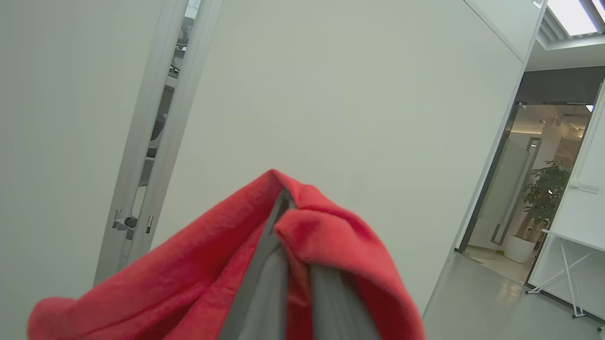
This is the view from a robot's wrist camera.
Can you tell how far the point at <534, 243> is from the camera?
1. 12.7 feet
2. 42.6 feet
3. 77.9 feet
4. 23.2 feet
1
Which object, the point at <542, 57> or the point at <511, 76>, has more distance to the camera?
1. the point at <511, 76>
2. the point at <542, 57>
2
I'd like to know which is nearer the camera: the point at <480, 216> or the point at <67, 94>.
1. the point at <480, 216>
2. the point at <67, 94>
2
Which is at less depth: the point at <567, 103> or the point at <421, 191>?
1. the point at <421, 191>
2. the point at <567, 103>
1
